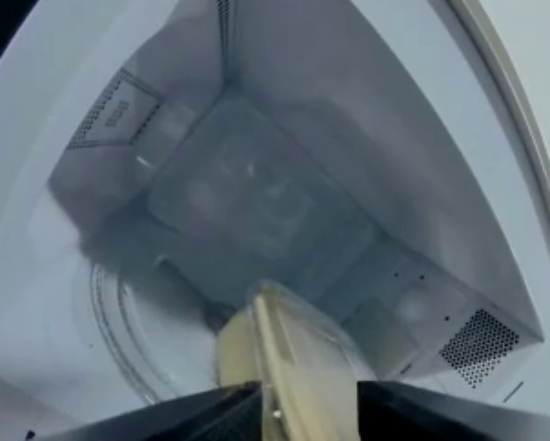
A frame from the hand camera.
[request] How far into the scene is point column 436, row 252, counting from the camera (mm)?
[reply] roughly 238 millimetres
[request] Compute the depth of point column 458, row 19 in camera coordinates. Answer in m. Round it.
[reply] roughly 0.07 metres
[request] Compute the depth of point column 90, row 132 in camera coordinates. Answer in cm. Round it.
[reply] roughly 15 centimetres
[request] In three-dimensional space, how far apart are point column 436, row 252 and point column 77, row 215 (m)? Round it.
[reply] roughly 0.30 metres
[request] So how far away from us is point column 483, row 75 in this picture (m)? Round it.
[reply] roughly 0.07 metres
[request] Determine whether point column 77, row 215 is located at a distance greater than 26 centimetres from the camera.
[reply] no
